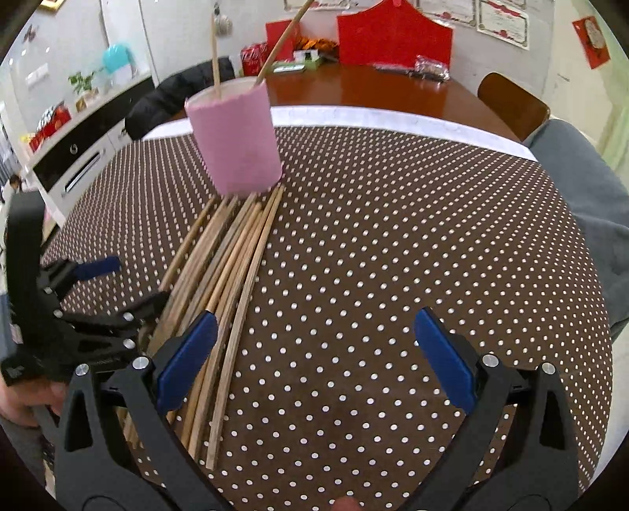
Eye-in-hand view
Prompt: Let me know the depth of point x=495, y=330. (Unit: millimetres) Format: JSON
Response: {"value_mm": 135}

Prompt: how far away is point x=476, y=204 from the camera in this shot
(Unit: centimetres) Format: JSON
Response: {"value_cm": 21.5}

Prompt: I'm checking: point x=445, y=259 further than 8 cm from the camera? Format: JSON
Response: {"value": true}

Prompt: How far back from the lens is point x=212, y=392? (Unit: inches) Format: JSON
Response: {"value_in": 5.1}

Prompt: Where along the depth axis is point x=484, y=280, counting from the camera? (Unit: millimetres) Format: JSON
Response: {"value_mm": 163}

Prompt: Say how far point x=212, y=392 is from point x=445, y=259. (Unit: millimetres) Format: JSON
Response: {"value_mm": 202}

